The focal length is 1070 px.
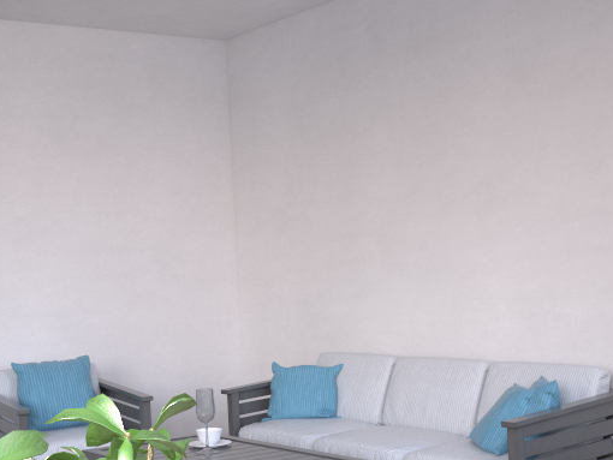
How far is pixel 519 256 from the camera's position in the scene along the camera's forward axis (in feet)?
18.1

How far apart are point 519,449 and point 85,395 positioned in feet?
8.92

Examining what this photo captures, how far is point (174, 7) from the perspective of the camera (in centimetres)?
651

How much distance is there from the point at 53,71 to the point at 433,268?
2.69 meters

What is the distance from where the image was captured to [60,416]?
857mm

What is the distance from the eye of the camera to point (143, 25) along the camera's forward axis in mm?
6908

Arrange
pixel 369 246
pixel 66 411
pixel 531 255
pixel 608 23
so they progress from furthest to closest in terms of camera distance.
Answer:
pixel 369 246 → pixel 531 255 → pixel 608 23 → pixel 66 411

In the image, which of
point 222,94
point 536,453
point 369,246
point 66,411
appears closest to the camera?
point 66,411

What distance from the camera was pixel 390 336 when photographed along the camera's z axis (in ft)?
20.5

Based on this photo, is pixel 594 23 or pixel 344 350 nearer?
pixel 594 23

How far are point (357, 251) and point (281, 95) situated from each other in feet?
4.09

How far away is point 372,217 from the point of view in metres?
6.37

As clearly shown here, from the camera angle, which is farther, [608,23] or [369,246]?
[369,246]

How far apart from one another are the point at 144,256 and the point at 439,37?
2411 mm

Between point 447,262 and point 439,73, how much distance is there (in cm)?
103

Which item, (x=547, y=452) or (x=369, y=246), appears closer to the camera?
(x=547, y=452)

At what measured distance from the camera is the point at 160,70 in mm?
7173

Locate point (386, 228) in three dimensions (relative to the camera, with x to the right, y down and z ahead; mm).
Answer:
(459, -5, 6272)

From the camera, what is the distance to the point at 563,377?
5.04 meters

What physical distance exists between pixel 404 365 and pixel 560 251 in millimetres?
1092

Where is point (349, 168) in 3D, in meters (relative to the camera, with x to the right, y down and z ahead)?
(0.25, -0.37, 6.52)

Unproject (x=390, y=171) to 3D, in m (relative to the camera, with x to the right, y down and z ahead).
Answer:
(0.48, -0.34, 6.24)

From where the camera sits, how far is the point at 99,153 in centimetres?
684
